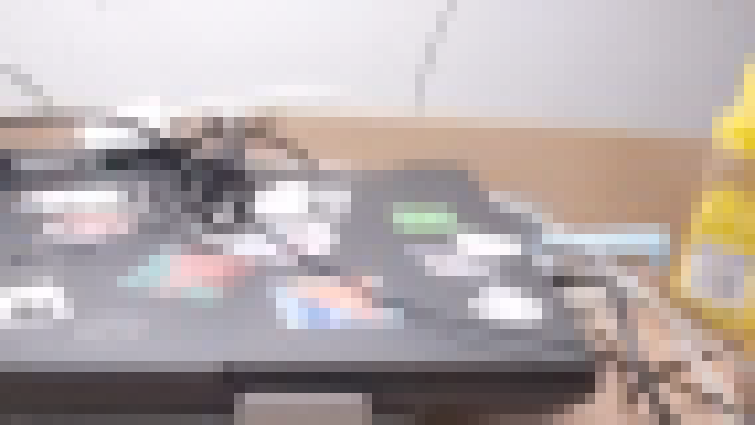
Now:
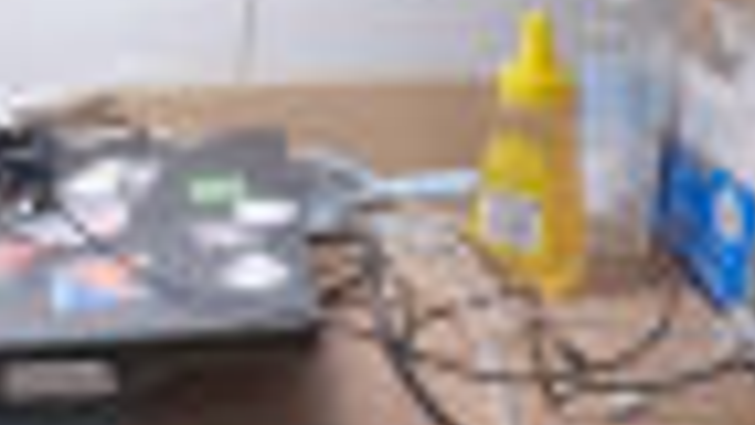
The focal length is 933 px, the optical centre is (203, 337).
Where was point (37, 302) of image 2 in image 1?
[263, 320]
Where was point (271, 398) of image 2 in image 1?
out of view
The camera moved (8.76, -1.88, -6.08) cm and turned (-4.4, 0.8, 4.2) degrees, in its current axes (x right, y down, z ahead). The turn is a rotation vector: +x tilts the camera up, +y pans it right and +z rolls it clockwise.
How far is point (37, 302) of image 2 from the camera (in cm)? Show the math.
Match in image 1: (263, 320)
Lens distortion: small
With the camera's turn undone = (263, 320) rotated by (4.4, -0.8, -4.2) degrees = (246, 244)
Shift in x = 246 − 37 = 209 px
Pixels from centre = 246 − 203 = 43 px
Depth = (focal length × move right − pixels from centre × move ahead) ÷ shift = (933 × 8.76 − 43 × (-6.08)) ÷ 209 = (8173.08 − (-261.44)) ÷ 209 = 8434.52 ÷ 209 = 40.4 cm
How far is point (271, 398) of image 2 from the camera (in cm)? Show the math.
Match in image 1: out of view, so can't triangulate
Depth by eye ≈ 43.0 cm
